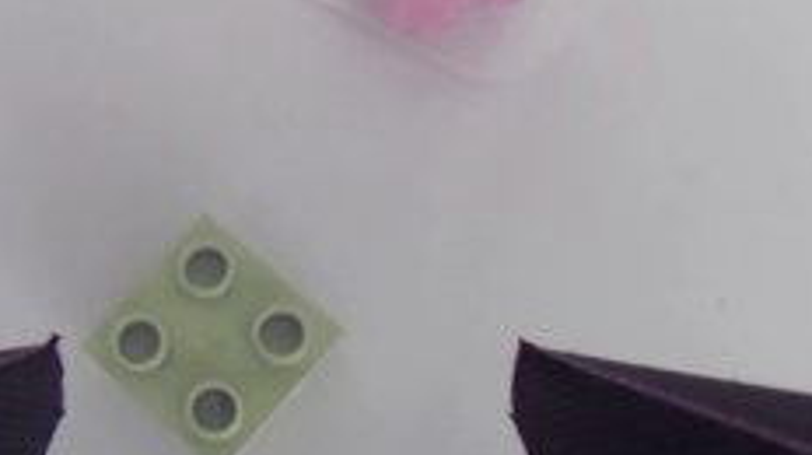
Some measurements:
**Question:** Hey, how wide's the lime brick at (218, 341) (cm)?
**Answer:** about 3.1 centimetres

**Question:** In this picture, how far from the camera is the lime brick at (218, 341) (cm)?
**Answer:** about 12.5 centimetres

